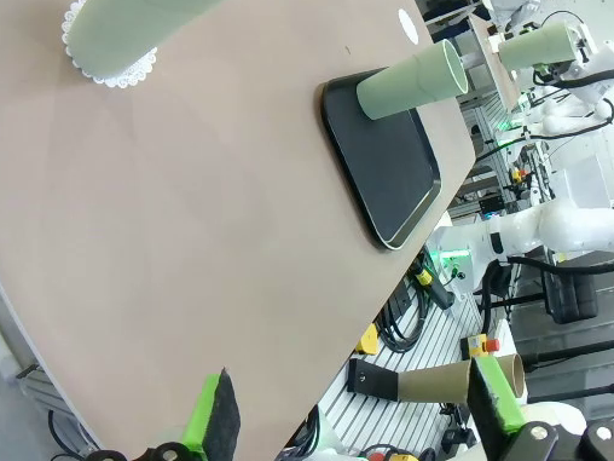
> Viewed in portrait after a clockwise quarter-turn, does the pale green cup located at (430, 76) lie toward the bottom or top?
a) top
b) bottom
b) bottom
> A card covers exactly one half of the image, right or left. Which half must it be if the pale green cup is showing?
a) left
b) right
a) left
